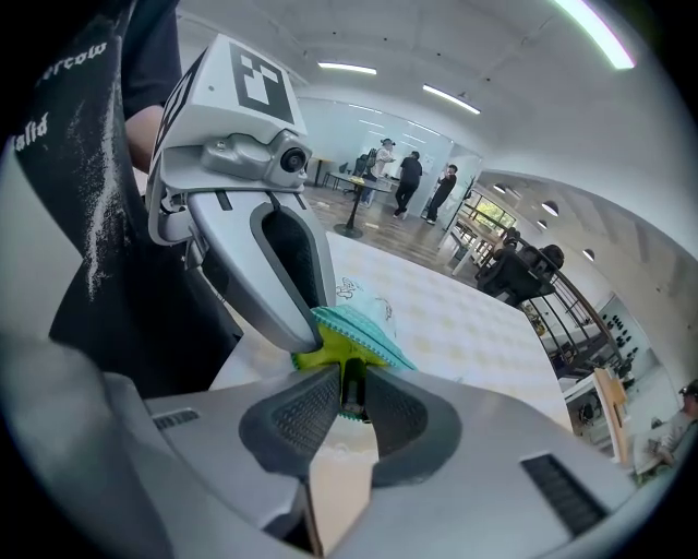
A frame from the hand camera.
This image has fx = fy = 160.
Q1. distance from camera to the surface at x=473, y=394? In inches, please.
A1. 1.7 in

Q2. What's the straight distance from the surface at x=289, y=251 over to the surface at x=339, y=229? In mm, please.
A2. 2507 mm

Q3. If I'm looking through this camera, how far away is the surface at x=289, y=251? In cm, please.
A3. 13.5 cm

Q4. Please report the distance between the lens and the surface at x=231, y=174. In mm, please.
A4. 86 mm

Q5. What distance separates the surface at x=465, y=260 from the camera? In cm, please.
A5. 219.9 cm

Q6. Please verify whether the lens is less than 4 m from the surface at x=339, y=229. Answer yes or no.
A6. Yes

